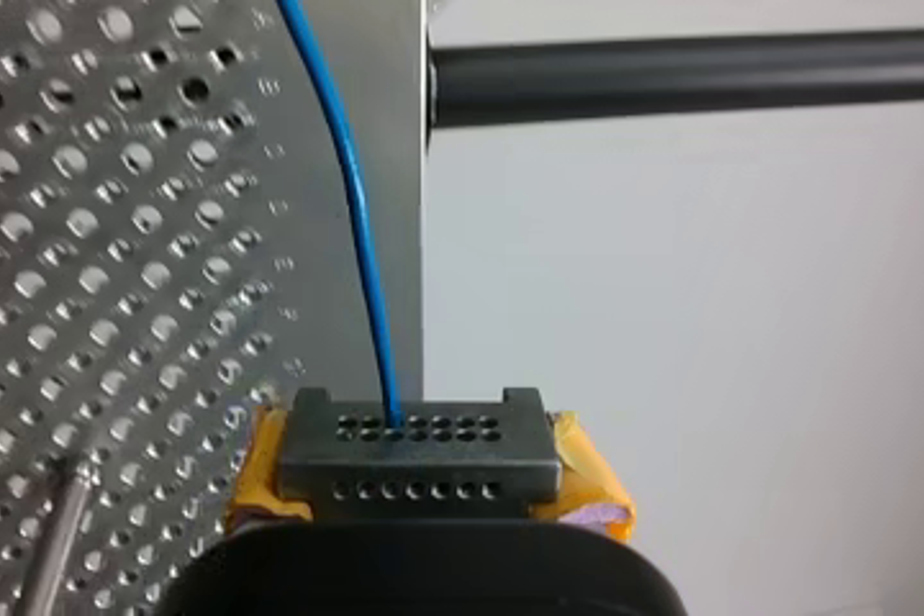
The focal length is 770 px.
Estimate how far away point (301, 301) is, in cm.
27.6
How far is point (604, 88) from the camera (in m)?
0.290
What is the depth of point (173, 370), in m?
0.279
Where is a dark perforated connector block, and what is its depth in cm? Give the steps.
Position in the image: (465, 465)
Opposite edges: (281, 454), (555, 454)
Apparent size = 555 − 281 = 274 px
Actual size ≈ 4.0 cm
Depth = focal length × actual size ÷ apparent size = 770 × 4.0 ÷ 274 = 11.2 cm
